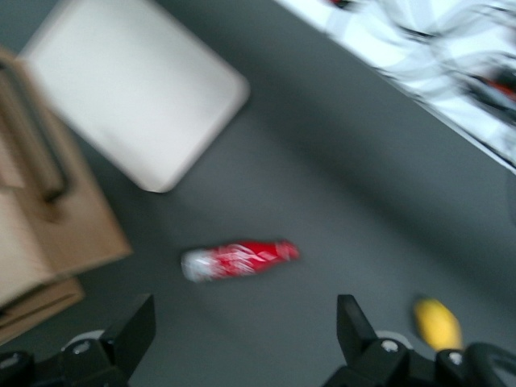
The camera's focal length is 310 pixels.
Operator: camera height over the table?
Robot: ~57.1cm
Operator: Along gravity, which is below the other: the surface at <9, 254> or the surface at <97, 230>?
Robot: the surface at <97, 230>
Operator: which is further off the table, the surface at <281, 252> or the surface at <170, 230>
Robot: the surface at <281, 252>
